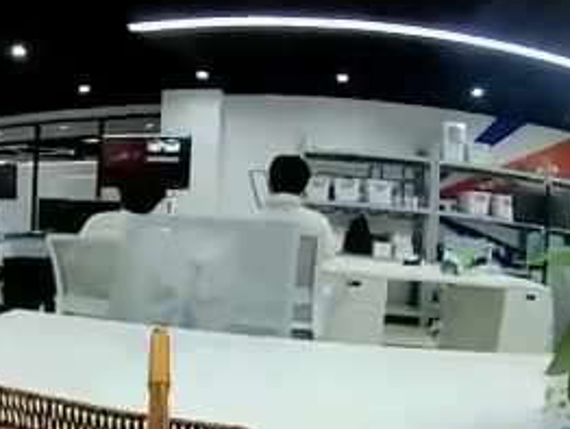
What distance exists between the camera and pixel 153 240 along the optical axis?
1192 mm

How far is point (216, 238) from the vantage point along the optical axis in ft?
3.86

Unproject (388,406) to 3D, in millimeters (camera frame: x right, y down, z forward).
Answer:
(206, 334, 777)

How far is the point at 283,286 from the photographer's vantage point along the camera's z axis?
114.1 centimetres

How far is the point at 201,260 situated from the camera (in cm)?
117.2

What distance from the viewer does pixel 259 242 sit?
1.17 metres

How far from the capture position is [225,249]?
1.17 meters

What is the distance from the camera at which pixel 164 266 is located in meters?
1.18

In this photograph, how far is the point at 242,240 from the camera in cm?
117.0

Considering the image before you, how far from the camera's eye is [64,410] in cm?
43.3
